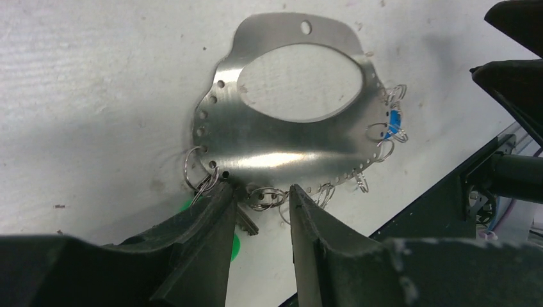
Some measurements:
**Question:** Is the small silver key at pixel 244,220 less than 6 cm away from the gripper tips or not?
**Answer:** yes

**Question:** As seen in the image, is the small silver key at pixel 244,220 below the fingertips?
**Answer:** yes

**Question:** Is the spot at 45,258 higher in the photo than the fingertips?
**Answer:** no

